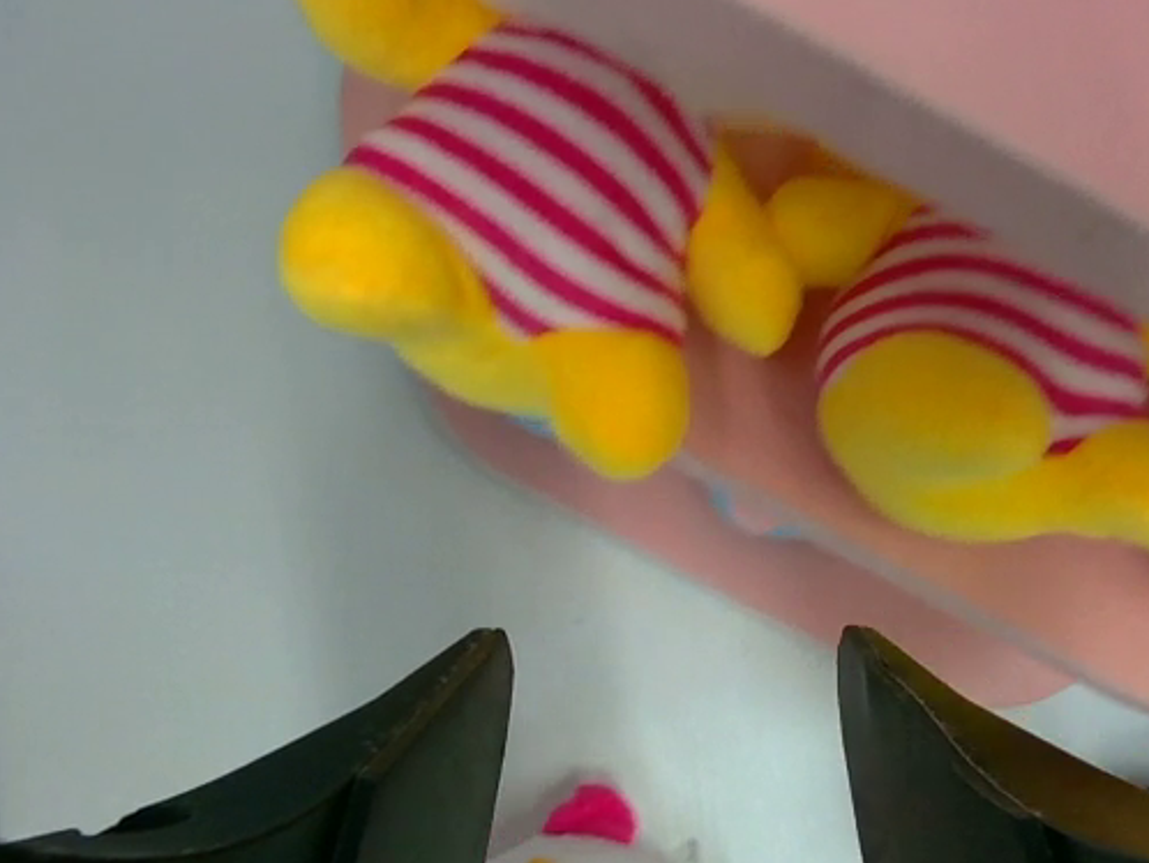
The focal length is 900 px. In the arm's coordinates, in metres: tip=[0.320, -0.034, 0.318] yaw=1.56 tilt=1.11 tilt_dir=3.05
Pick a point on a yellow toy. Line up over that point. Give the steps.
Yellow toy: pixel (984, 391)
Spot straight below the gripper: (584, 718)
Offset right in the picture ~ 0.078 m
Offset up in the picture ~ 0.065 m
Picture right, in the arm's axes = (cos(yaw), sin(yaw)) = (cos(1.56), sin(1.56)) = (0.011, 1.000)
Picture up, in the arm's axes = (-sin(yaw), cos(yaw)) = (-1.000, 0.011)
Move = offset right * picture right + offset up * picture up = 0.078 * (0.011, 1.000) + 0.065 * (-1.000, 0.011) = (-0.064, 0.079) m
New position = tip + move = (0.320, -0.034) + (-0.064, 0.079) = (0.256, 0.045) m
Length of the move = sqrt((-0.064)**2 + 0.079**2) = 0.102 m
Already lined up (within 0.02 m)? 0.102 >= 0.02, so no
